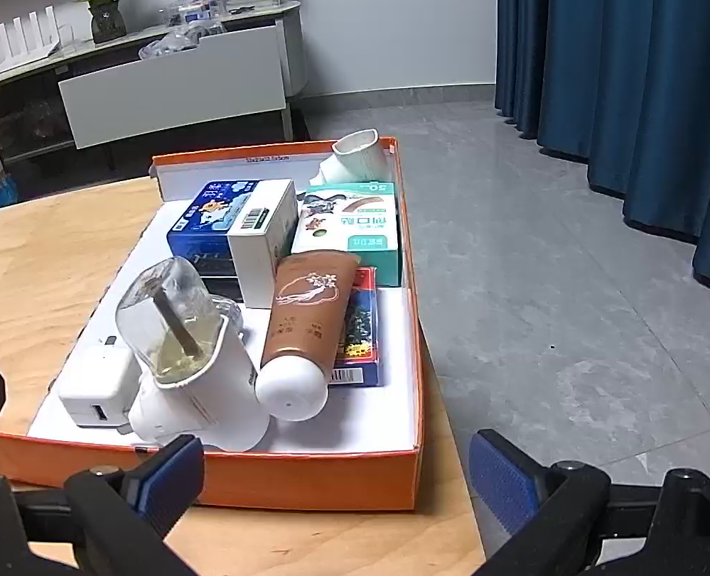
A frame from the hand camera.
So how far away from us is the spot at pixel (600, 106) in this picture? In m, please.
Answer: Approximately 1.178 m.
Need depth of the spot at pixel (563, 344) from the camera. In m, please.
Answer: I'd say 0.847 m.
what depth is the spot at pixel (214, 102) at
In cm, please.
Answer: Somewhere near 131.0 cm.
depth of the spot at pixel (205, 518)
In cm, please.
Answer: About 22.2 cm from the camera.
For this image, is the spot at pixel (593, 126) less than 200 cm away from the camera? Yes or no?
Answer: Yes.
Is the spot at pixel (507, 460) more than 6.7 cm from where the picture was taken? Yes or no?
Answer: Yes.
